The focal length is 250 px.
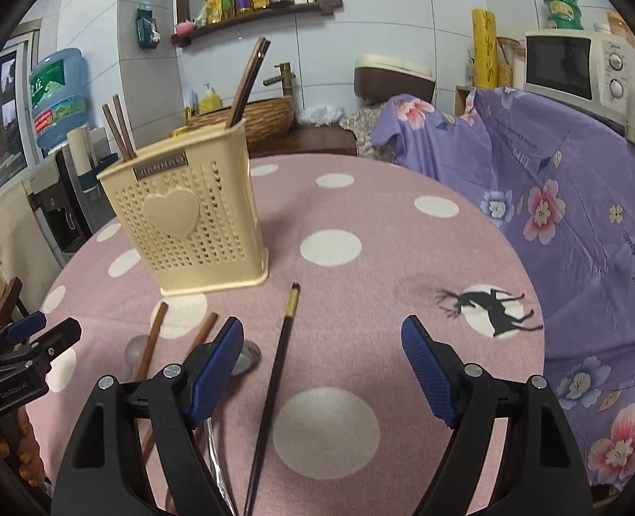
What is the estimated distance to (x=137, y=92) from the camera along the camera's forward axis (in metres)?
0.632

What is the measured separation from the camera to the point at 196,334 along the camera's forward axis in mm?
211

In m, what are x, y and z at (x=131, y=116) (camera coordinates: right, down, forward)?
(-0.697, -0.521, 0.645)

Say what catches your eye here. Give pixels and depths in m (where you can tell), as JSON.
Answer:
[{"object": "microwave", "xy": [569, 69]}, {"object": "purple floral cover", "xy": [528, 184], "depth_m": 0.471}, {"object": "black chopstick", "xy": [276, 374], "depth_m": 0.175}]

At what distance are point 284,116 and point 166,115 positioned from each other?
23.32 inches

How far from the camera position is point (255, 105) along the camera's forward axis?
63.6 centimetres

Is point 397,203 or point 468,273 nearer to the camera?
point 468,273

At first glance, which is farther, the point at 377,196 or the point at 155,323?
the point at 377,196

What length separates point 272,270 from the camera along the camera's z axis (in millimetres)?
273

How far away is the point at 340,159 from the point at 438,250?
358mm

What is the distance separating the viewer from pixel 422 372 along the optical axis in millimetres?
84

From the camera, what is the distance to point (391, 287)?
0.774ft

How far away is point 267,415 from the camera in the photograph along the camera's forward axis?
0.150m

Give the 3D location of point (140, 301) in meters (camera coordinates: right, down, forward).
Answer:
(-0.211, 0.054, 0.247)

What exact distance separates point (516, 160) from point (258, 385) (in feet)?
2.603

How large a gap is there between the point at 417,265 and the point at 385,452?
0.617ft

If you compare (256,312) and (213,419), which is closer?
(213,419)

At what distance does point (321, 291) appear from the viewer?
0.792ft
